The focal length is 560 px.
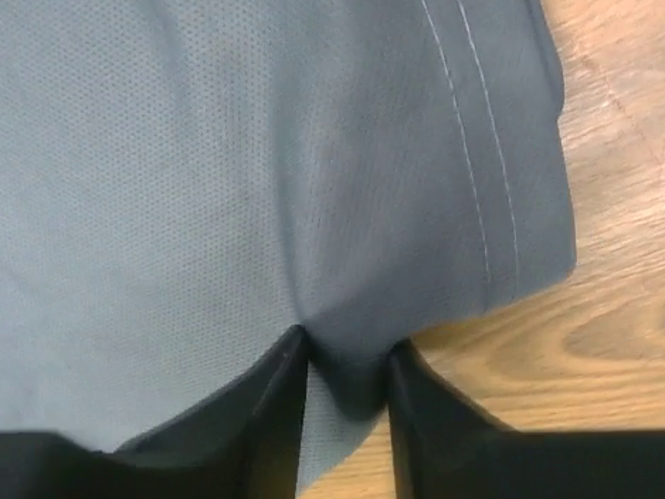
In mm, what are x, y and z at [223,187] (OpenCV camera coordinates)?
(-27, -15, 141)

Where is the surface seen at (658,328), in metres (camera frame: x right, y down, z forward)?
(0.081, 0.020, 0.132)

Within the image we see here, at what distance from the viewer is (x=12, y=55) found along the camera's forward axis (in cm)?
14.1

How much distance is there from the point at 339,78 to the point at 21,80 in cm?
8.2

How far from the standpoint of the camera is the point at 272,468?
0.10 meters

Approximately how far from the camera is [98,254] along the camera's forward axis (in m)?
0.16

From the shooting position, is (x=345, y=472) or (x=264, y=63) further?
(x=345, y=472)

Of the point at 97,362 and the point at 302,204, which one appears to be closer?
the point at 302,204

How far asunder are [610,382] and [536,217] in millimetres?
53

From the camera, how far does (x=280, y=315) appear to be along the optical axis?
15.3 centimetres

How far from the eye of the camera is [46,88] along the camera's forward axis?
14.2 cm

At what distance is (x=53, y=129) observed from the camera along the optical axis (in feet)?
0.48

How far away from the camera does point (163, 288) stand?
160 mm

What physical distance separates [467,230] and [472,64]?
0.119 feet

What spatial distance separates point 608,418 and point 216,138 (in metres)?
0.13

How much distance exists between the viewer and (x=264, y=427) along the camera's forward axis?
0.09 metres

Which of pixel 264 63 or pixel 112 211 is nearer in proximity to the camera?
pixel 264 63

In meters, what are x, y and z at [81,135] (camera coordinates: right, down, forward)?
(-0.063, -0.029, 0.145)

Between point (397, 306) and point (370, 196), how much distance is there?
0.03m

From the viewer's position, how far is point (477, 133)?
0.389 ft

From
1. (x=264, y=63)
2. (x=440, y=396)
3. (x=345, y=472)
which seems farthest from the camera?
(x=345, y=472)

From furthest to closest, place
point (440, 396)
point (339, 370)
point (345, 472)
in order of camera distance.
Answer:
point (345, 472)
point (339, 370)
point (440, 396)

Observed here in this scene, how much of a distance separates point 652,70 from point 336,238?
7.7 cm
